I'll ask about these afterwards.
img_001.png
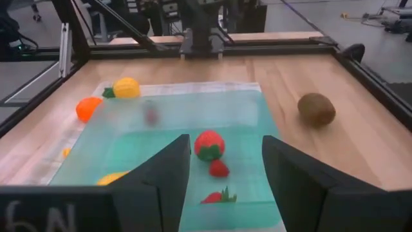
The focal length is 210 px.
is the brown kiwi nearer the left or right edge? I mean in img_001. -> Right
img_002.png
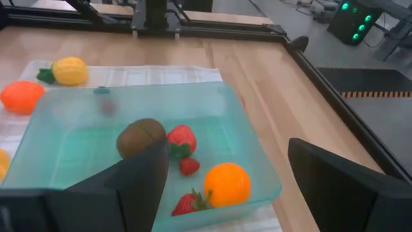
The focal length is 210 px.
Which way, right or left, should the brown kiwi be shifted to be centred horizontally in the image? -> Right
